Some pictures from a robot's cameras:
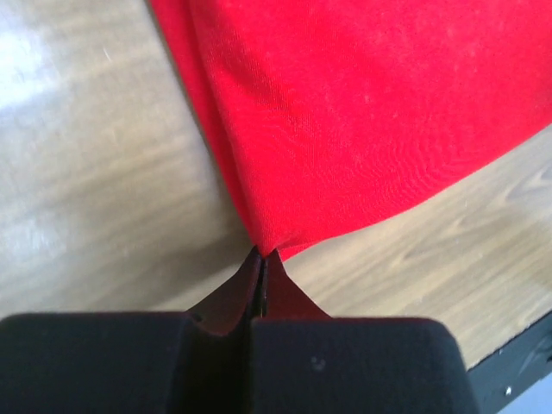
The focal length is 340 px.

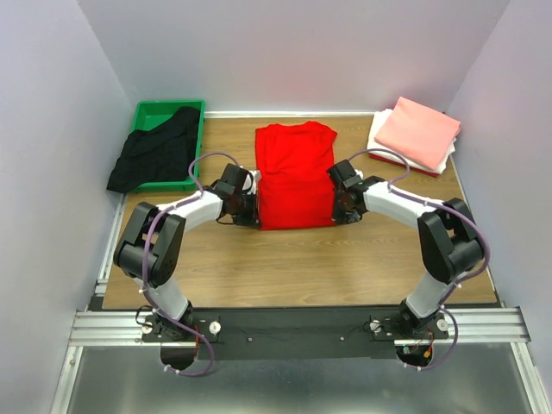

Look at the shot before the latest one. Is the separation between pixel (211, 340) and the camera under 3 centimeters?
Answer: No
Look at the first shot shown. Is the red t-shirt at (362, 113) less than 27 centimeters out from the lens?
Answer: Yes
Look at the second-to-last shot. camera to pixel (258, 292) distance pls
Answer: 9.9 centimeters
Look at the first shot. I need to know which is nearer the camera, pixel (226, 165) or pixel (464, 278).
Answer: Pixel (226, 165)
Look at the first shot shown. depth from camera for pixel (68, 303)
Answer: 13.1 centimeters
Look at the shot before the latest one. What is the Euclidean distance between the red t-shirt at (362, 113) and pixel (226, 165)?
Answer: 6.4 centimeters
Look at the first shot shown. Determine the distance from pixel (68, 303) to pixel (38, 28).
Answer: 9.6 centimeters
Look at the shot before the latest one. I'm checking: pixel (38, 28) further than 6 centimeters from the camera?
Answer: Yes
